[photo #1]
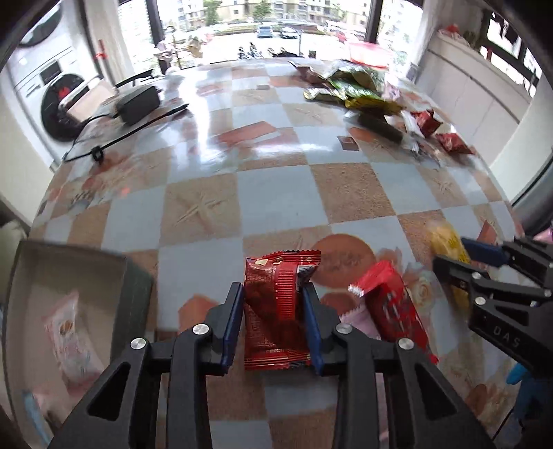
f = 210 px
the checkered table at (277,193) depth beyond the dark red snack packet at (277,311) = 0.059 m
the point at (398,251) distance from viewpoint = 0.144 m
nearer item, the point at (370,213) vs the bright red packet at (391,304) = the bright red packet at (391,304)
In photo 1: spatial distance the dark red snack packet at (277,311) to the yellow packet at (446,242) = 0.143 m
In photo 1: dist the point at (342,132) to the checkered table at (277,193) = 0.121 m
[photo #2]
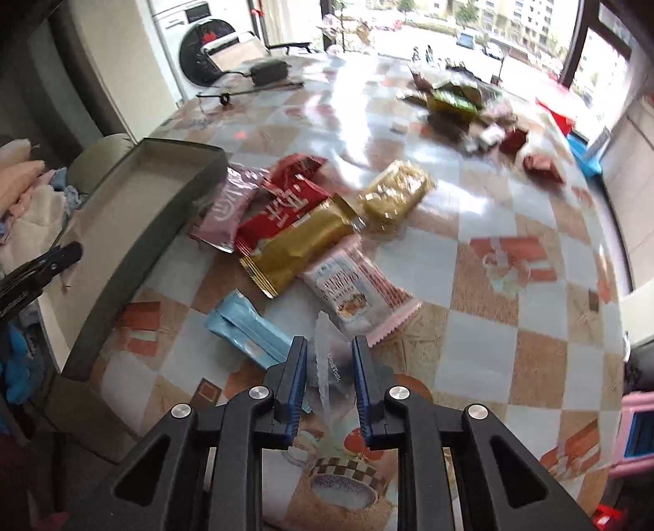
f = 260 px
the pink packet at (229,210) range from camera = 0.199 m
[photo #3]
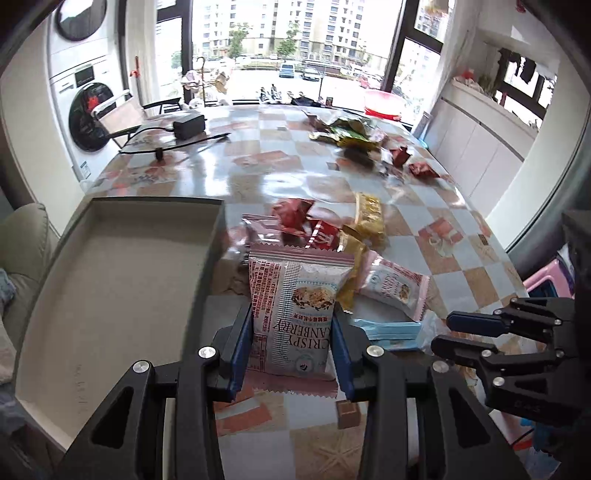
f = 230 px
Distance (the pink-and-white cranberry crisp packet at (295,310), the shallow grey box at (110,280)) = 0.213 m
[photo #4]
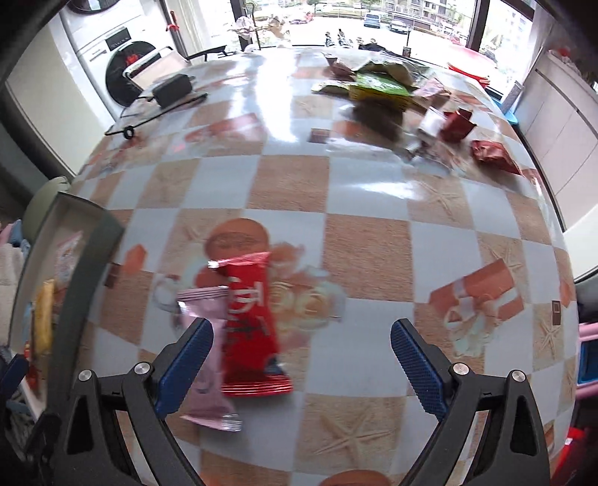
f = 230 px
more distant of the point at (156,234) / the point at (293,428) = the point at (156,234)
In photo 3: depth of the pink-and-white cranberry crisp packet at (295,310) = 0.108 m
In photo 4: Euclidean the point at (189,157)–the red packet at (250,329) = 0.195 m
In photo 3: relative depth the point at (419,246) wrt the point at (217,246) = 0.059 m
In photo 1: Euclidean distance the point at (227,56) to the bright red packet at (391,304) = 1.884 m
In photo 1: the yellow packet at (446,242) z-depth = 0.128 m
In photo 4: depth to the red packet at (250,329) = 0.123 m
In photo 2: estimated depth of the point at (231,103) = 0.367 m
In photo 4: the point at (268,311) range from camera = 0.130 m
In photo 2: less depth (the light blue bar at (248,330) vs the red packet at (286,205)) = the light blue bar
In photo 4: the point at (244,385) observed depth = 0.117 m
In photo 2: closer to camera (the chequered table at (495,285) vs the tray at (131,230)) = the chequered table
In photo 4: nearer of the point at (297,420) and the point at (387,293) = the point at (297,420)
